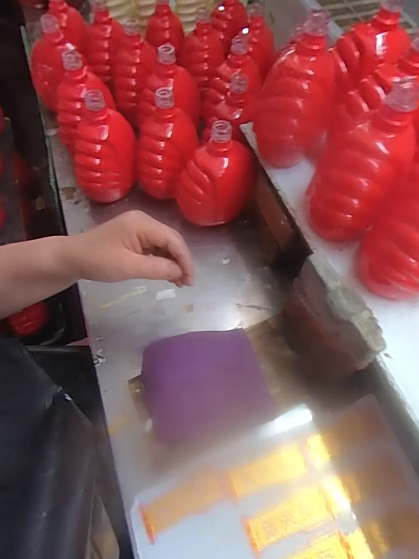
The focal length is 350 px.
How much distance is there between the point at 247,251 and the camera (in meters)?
0.571

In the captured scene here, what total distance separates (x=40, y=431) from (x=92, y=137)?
1.340 ft

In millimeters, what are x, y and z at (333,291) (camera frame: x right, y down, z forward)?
(129, 12, 364)

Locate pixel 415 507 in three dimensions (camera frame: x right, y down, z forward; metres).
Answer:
(0.207, 0.228, 0.351)

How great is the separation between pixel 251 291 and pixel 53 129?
0.500m

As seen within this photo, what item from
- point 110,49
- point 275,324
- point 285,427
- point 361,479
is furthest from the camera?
point 110,49

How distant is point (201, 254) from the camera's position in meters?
0.561

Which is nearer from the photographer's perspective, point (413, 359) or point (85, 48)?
point (413, 359)

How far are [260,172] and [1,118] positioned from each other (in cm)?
75.3

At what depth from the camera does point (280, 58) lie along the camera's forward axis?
0.432 metres

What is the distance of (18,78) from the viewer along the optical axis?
126.4 centimetres

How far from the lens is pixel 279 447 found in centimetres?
42.1

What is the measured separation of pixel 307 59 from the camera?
40.5cm

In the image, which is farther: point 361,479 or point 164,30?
point 164,30

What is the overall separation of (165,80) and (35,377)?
0.500m

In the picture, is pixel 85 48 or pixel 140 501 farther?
pixel 85 48

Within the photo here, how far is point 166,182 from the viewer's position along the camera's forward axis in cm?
57.0

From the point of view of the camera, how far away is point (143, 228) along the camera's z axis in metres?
0.337

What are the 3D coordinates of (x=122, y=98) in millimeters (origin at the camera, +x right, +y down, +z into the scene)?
(-159, -331, 642)

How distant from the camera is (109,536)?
0.954 feet

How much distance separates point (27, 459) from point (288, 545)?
11.18 inches

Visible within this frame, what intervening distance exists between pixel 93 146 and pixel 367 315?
43.0 cm

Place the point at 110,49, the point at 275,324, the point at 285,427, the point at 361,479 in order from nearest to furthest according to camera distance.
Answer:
the point at 361,479, the point at 285,427, the point at 275,324, the point at 110,49
